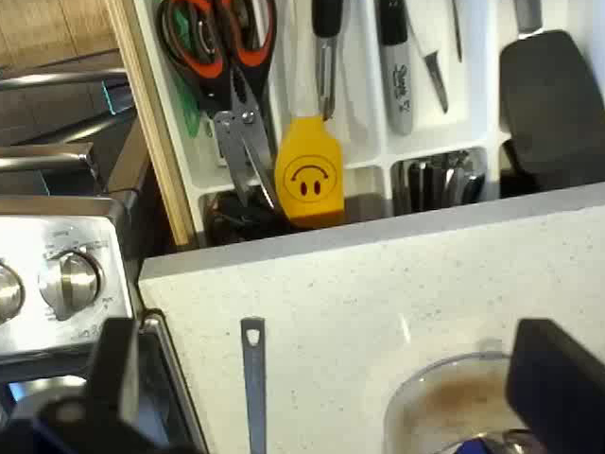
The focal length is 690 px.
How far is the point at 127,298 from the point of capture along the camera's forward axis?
0.560m

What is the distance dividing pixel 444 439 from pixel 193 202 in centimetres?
30.5

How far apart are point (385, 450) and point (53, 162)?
16.90 inches

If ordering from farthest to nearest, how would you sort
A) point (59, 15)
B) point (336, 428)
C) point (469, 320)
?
point (59, 15) → point (336, 428) → point (469, 320)

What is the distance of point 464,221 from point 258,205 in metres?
0.191

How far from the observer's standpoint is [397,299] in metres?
0.599

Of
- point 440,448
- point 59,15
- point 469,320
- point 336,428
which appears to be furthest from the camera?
point 59,15

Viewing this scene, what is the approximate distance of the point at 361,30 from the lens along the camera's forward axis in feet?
2.090

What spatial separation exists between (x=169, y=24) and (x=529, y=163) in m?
0.335

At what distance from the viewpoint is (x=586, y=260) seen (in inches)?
23.24

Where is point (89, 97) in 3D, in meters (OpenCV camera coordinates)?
(-0.322, -0.196, 1.026)

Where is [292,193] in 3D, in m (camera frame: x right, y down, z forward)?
(-0.011, -0.031, 0.652)

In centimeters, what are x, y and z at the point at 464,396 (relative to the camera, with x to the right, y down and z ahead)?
(13.5, 14.5, 61.0)

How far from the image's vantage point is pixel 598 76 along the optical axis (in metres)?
0.646

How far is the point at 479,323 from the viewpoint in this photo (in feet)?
2.019

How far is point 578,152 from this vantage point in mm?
646

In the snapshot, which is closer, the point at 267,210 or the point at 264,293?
the point at 264,293

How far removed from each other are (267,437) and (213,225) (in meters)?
0.214

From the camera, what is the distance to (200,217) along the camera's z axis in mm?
668

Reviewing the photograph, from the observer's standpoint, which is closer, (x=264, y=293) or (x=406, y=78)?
(x=264, y=293)

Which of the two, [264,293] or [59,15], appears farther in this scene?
[59,15]

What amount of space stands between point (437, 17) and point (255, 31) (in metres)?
0.157

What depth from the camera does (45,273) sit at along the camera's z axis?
1.825ft
